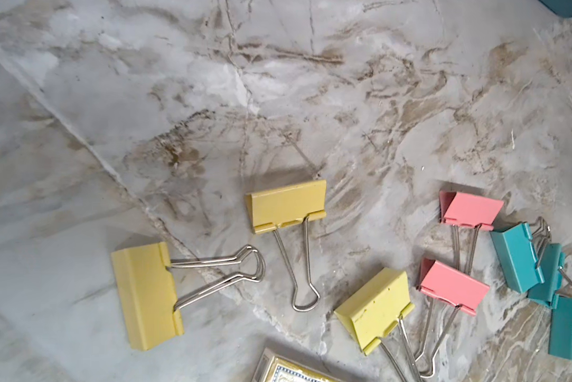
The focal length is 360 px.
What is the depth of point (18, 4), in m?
0.190
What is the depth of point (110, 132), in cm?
20.1
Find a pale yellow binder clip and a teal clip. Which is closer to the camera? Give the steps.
Pale yellow binder clip: pixel (283, 207), depth ≈ 22.7 cm
Teal clip: pixel (513, 242), depth ≈ 29.4 cm
Comparison: 22.7 < 29.4
Closer to the camera: pale yellow binder clip
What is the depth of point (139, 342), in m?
0.186
